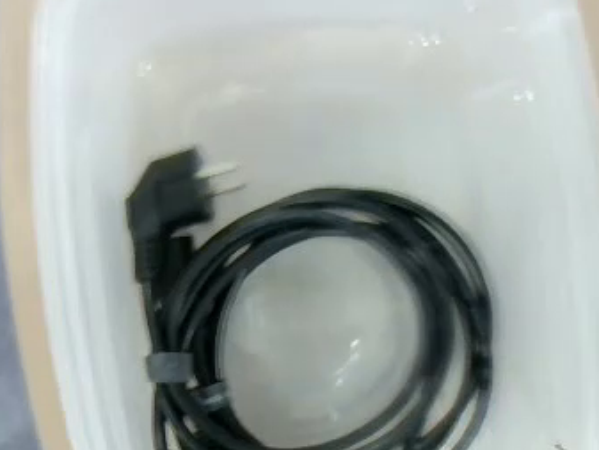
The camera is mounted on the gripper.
measured depth of the point at (75,166) = 23 centimeters
the point at (439,395) depth (from camera) = 33 centimeters
the point at (13,166) range from camera = 33 centimeters
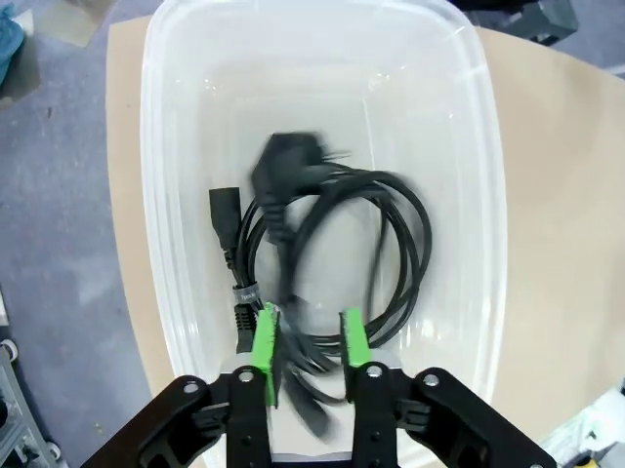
measured depth of the point at (373,399) = 9 centimeters
the bin at (488,195) depth (from camera) = 21 centimeters
the point at (460,231) range from camera = 24 centimeters
